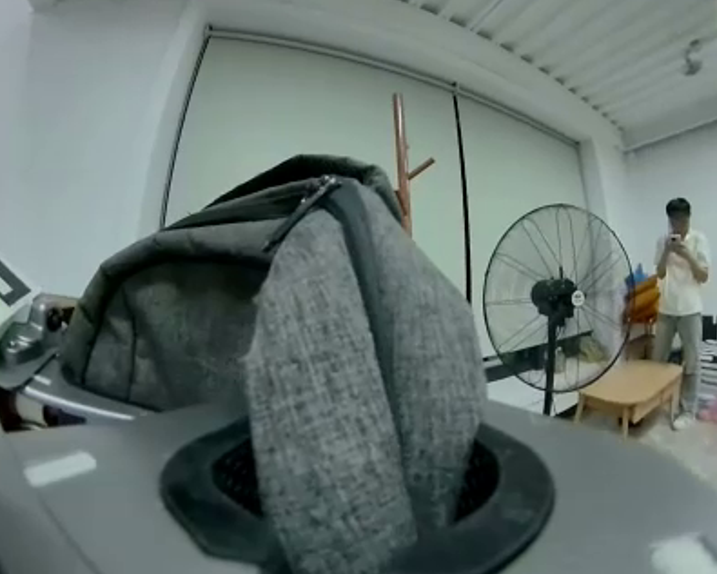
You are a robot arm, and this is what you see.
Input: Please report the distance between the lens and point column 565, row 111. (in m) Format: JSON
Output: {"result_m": 1.765}
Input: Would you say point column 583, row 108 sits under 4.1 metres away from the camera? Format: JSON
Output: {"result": true}
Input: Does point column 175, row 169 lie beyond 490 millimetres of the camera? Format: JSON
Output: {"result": true}
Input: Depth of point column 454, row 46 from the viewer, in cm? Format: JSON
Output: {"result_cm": 136.3}
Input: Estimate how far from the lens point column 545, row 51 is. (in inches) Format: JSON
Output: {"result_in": 54.8}
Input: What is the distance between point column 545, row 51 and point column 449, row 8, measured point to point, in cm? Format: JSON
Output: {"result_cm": 88.9}
